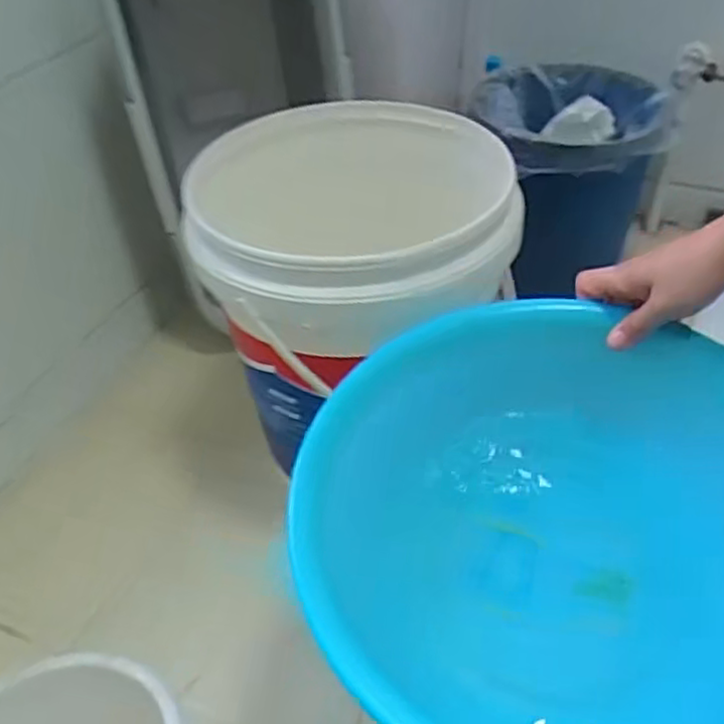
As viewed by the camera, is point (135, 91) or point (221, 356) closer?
point (135, 91)

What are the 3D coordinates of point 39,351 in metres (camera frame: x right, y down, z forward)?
(-0.389, -0.007, 0.925)

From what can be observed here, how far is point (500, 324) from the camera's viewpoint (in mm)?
564

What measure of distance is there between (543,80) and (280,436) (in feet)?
2.353

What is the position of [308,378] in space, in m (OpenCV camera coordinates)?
(-0.044, 0.016, 0.633)

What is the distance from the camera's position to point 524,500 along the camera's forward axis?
0.561 meters

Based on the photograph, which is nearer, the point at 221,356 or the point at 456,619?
the point at 456,619

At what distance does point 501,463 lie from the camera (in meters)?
0.578

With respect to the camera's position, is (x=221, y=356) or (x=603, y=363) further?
(x=221, y=356)

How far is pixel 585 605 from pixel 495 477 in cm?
12.4

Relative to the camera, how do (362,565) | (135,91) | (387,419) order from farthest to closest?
(135,91) → (387,419) → (362,565)

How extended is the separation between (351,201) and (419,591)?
0.535 meters

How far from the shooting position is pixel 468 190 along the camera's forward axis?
87.3 centimetres

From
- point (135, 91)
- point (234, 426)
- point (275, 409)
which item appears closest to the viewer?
point (275, 409)

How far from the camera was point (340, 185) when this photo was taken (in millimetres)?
876

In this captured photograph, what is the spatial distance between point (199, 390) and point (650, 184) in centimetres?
80.3

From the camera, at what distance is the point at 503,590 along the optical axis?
1.687 feet

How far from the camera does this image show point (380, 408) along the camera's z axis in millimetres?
539

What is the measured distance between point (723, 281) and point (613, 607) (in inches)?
9.62

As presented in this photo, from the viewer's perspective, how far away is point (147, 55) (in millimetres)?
962

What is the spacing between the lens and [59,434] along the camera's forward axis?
915mm

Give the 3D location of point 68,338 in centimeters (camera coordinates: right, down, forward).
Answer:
(-36.1, -2.4, 94.3)

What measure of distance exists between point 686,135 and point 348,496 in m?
0.899
